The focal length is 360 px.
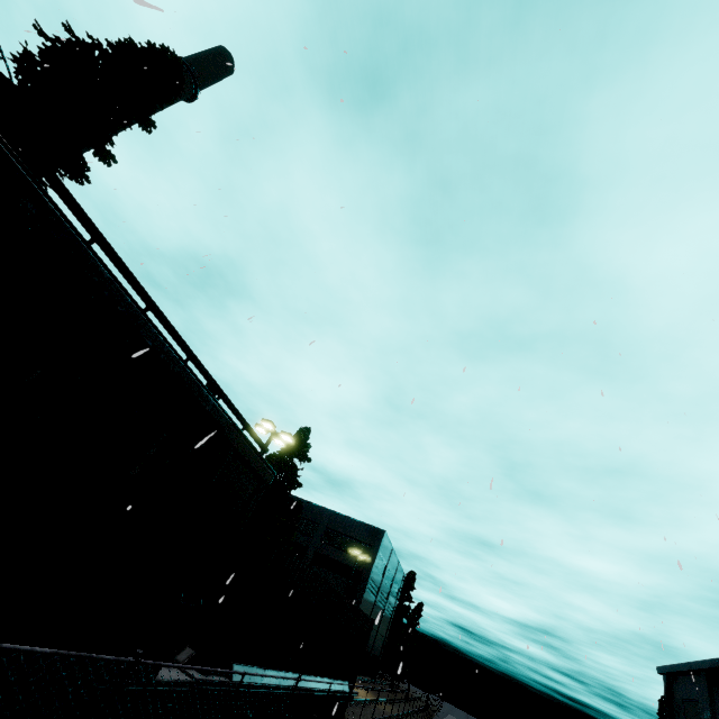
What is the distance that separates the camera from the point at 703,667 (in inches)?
1481

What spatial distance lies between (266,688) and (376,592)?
4831 centimetres

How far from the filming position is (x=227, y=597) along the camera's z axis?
7.69 meters

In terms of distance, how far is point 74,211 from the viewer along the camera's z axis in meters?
3.81

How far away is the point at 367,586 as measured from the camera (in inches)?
1759

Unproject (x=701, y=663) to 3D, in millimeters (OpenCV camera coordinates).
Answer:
(36278, 32228, 38125)

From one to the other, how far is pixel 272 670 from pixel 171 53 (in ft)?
70.0

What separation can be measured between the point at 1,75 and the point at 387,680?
92189 millimetres

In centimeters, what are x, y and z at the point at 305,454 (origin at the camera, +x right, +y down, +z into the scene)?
(-443, 771, 2920)

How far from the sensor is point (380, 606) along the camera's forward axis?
5316 centimetres

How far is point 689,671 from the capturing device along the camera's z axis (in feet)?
132

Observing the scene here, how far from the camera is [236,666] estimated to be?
25.2 feet

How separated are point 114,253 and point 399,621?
3586 inches

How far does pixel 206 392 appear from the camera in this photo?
515 cm

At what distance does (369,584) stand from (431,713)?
19.0m

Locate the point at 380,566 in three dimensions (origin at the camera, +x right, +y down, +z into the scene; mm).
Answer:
(2882, 28738, 49844)

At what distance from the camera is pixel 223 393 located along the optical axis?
6.18 metres
